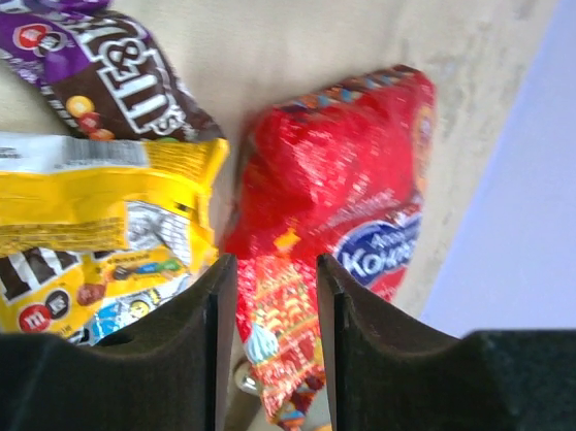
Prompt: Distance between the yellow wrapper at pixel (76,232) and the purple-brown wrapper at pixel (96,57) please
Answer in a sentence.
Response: Between the yellow wrapper at pixel (76,232) and the purple-brown wrapper at pixel (96,57), the distance is 6.5 cm.

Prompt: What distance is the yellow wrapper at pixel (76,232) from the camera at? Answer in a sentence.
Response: Along the camera's viewing axis, the yellow wrapper at pixel (76,232) is 14.6 cm out.

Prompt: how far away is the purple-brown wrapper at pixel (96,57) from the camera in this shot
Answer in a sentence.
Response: The depth of the purple-brown wrapper at pixel (96,57) is 14.7 cm.

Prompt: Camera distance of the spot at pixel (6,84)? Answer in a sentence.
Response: The spot at pixel (6,84) lies at roughly 15.1 cm from the camera.

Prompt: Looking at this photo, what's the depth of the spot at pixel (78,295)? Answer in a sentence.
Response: From where the picture was taken, the spot at pixel (78,295) is about 17.3 cm away.

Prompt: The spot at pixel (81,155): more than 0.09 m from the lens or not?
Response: Yes.

